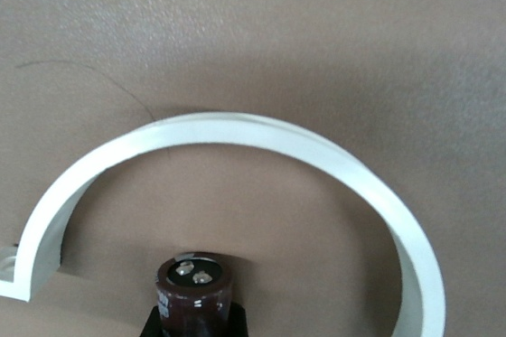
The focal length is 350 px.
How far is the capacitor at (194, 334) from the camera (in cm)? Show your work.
Actual size: about 2.4 cm
Edges: (163, 334), (227, 334)
Apparent size = 227 - 163 = 64 px
Depth = focal length * actual size / apparent size = 350 * 2.4 / 64 = 13.1 cm
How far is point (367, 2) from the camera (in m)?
0.107
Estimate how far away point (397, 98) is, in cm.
11.7
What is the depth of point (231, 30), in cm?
11.5
